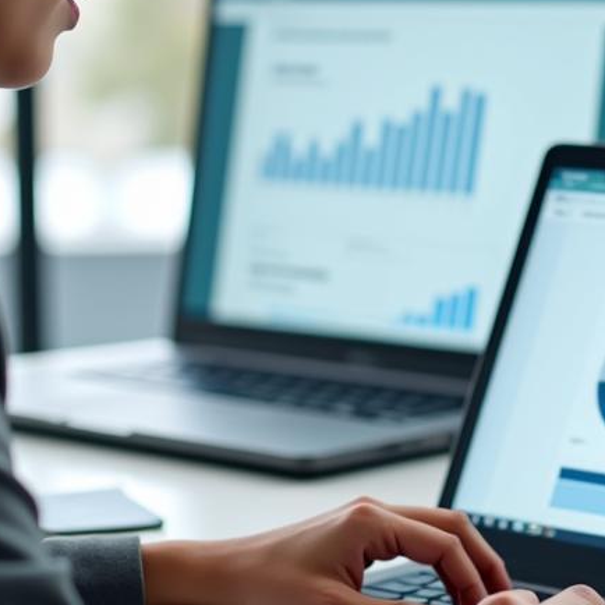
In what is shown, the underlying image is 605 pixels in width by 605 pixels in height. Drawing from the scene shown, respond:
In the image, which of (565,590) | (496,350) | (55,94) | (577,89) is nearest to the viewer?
(565,590)

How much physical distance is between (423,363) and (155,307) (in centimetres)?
205

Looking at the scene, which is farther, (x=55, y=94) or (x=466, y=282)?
(x=55, y=94)

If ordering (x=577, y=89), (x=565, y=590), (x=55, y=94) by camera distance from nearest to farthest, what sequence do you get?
(x=565, y=590), (x=577, y=89), (x=55, y=94)

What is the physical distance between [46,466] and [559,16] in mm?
572

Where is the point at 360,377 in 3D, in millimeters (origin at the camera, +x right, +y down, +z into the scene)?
(52, 67, 1754)

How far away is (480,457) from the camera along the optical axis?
1214 millimetres

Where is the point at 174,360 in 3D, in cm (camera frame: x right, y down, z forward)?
(-12, 6, 192)

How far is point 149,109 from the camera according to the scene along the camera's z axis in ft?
12.2

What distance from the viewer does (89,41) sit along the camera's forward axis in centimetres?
371

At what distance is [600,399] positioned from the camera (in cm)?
116

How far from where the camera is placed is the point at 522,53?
5.46 ft

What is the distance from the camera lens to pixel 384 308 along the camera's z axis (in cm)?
175

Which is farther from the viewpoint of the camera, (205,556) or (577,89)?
(577,89)

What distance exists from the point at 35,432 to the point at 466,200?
1.39 ft

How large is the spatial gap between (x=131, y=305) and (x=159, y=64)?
0.47m

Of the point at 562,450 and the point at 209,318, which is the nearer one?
the point at 562,450

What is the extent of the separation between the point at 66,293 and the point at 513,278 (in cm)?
234

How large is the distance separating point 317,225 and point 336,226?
0.09 ft

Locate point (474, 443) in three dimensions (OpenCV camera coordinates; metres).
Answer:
(0.11, 0.09, 1.22)

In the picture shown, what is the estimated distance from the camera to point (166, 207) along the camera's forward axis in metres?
3.77

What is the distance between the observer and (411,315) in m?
1.73

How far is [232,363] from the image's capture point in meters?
1.88
